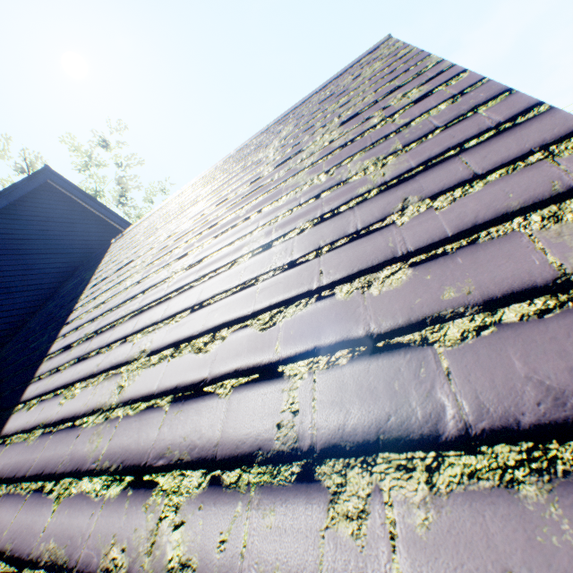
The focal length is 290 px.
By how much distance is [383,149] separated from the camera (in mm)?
2004

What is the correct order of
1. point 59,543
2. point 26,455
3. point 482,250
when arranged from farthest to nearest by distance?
point 26,455 > point 59,543 > point 482,250

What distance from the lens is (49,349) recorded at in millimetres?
3855

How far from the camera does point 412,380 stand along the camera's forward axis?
0.84 m

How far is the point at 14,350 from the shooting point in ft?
18.2

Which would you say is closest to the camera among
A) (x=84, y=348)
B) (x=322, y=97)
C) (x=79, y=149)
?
(x=84, y=348)

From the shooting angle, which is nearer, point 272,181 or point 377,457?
point 377,457

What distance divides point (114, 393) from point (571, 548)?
2.17 meters

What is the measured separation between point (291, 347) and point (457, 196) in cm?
98

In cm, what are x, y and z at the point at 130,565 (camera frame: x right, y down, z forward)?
(-53, 95, 97)

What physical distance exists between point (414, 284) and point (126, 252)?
591cm

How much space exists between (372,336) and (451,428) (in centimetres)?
37

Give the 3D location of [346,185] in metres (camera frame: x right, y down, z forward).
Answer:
(0.41, -0.69, 1.95)

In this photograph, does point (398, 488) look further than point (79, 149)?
No

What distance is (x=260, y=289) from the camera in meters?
1.70

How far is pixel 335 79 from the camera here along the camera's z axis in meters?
5.05

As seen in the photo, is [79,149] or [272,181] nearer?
[272,181]

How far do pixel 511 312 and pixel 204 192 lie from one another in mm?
5072

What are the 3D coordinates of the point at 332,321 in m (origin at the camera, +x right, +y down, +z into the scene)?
(0.19, 0.15, 1.18)

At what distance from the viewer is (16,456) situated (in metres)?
2.13

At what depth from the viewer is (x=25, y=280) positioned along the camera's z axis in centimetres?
821

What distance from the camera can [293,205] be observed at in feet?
7.46

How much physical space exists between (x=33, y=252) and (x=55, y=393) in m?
8.42
